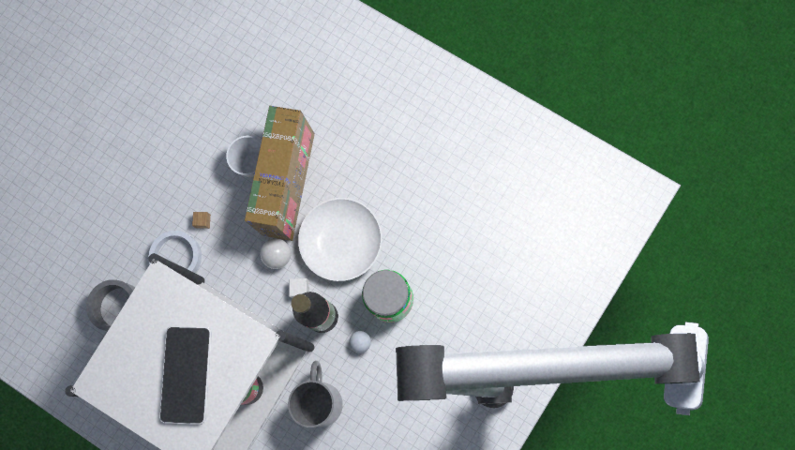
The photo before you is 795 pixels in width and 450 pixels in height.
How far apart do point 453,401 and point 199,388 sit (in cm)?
48.2

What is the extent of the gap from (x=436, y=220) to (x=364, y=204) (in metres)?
0.139

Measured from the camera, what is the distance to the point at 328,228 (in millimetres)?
1916

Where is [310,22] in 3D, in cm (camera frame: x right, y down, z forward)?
(-17.0, -39.8, 200.0)

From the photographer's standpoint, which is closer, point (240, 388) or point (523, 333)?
point (240, 388)

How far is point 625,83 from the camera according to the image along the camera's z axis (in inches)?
109.67

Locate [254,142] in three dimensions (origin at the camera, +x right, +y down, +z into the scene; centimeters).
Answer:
(-26.7, -15.5, 190.4)

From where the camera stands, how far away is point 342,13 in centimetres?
199.8

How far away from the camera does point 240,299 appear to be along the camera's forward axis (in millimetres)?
1909

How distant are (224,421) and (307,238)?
430mm

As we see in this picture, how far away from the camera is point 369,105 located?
1958mm

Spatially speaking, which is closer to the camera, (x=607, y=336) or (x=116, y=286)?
(x=116, y=286)

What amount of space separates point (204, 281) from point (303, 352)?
234 mm

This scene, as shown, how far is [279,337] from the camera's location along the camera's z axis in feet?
5.284

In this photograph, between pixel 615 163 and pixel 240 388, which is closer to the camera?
pixel 240 388

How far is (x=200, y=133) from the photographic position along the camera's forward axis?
1977 millimetres

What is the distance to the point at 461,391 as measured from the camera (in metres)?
1.323
